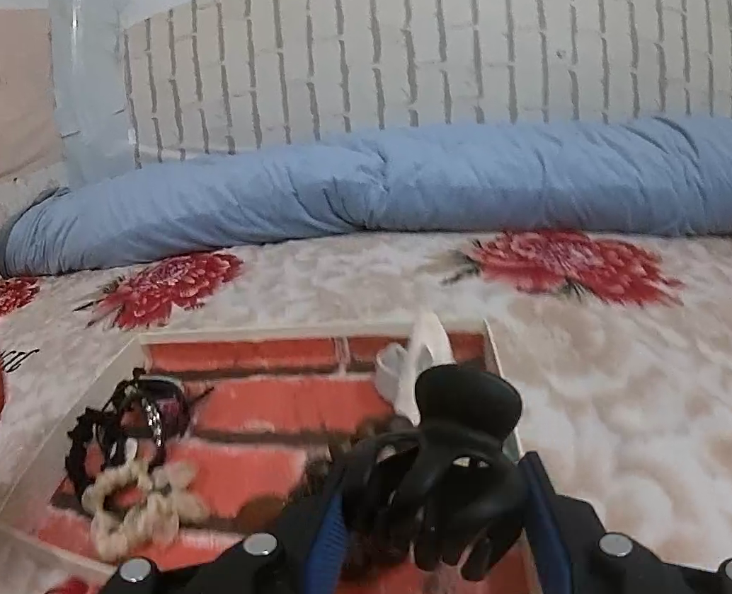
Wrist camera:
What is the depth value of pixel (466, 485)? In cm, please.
9.7 cm or so.

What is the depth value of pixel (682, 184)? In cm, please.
54.2 cm or so.

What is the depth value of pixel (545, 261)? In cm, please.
52.0 cm or so.

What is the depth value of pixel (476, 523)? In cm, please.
8.8 cm or so.

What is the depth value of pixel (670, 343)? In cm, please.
31.0 cm or so.

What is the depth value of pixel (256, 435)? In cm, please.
29.0 cm or so.

